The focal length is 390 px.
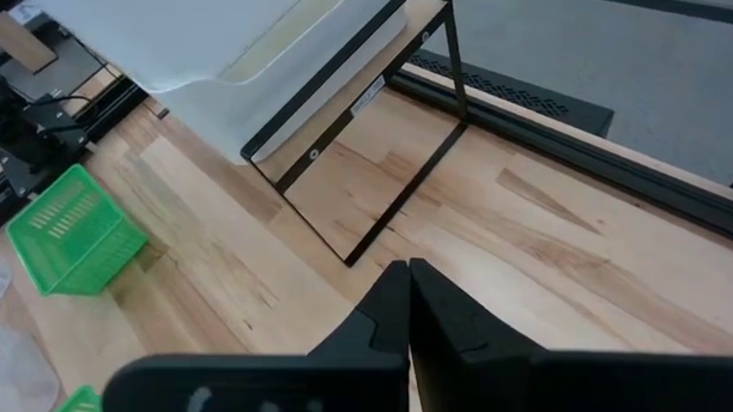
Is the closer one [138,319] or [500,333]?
[500,333]

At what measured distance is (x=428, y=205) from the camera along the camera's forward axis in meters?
0.39

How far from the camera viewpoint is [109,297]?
1.467 feet

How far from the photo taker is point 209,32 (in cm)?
23.3

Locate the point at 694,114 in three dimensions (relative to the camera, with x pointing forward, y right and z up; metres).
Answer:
(1.223, 1.037, 0.290)

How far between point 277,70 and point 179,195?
13.02 inches

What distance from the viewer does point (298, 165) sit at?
268 millimetres

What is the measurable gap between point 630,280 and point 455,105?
0.23 meters

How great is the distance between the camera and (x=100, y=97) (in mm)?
645

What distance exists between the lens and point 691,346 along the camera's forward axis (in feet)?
0.90

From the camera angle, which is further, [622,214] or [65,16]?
[622,214]

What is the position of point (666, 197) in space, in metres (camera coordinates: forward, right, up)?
(0.320, 0.249, 0.007)

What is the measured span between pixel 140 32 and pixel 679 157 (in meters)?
1.43

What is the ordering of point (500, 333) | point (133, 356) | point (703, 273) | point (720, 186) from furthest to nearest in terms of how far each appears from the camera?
point (133, 356)
point (720, 186)
point (703, 273)
point (500, 333)

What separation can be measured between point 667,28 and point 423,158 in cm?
158.3

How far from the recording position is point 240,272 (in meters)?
0.41

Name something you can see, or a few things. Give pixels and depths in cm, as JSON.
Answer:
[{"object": "shelf", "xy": [338, 113], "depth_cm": 27.8}, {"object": "white basket", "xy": [185, 47], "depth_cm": 22.8}]

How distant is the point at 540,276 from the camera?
12.87 inches
